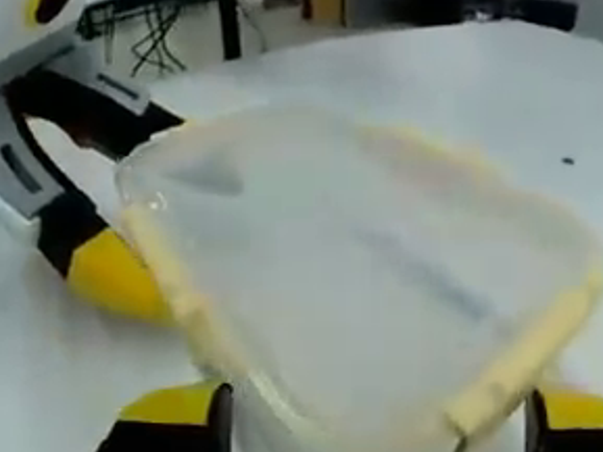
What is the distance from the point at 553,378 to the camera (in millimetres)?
150

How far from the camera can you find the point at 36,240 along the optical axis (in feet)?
0.516

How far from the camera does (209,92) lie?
50.5 centimetres

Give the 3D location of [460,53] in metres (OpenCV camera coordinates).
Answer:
(0.232, -0.259, 0.593)

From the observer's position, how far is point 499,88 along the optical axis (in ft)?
1.459

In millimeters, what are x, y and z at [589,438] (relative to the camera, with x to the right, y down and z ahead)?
(57, 46, 70)

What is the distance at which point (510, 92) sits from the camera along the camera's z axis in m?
0.432

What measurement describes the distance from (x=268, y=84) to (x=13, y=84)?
0.368 meters

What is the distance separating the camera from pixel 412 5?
4651 millimetres

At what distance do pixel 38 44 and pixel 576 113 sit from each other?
0.453m

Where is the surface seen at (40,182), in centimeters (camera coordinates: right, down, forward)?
(-10.9, -1.6, 16.0)

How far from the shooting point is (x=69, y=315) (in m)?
0.210

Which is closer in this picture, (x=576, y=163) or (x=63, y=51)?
(x=63, y=51)

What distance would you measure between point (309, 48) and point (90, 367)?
23.57 inches

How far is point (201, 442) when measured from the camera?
82 millimetres

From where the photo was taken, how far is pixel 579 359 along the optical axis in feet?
0.506

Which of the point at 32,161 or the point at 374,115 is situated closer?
the point at 32,161

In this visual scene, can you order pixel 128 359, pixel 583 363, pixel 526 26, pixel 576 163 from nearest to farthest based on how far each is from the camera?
1. pixel 583 363
2. pixel 128 359
3. pixel 576 163
4. pixel 526 26

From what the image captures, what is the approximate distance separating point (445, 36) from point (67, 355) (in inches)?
29.60

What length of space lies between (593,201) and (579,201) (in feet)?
0.038

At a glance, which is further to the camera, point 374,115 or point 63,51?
point 374,115

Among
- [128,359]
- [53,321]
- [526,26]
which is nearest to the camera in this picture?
[128,359]

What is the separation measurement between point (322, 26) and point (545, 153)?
16.049 feet
